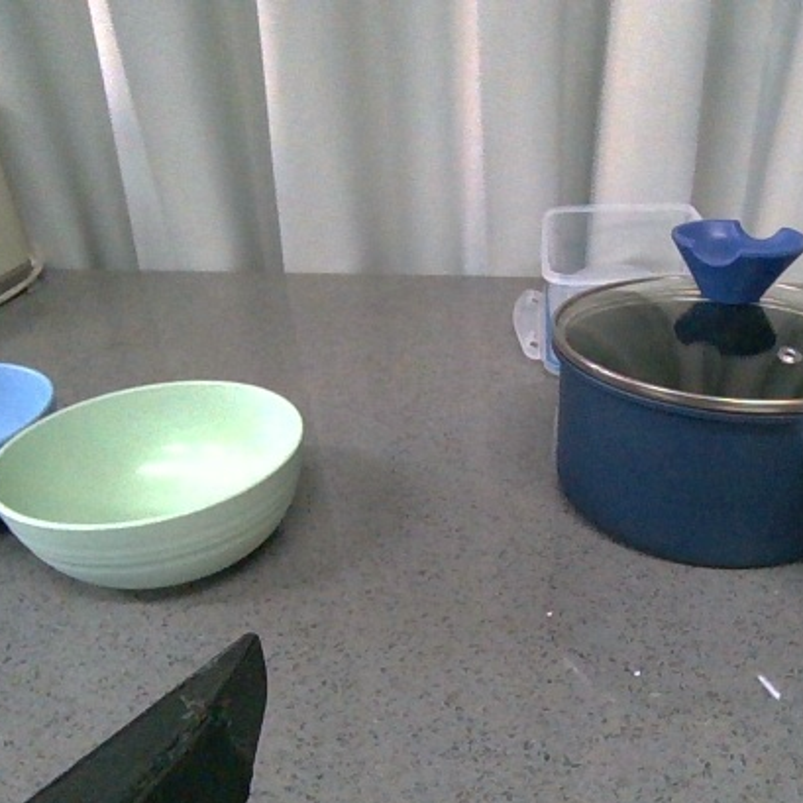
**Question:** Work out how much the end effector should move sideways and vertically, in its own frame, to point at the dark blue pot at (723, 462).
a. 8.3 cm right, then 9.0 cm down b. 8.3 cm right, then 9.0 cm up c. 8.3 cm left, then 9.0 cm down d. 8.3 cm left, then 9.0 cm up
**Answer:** a

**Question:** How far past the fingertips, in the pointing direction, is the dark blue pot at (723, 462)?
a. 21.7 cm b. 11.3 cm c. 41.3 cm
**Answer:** a

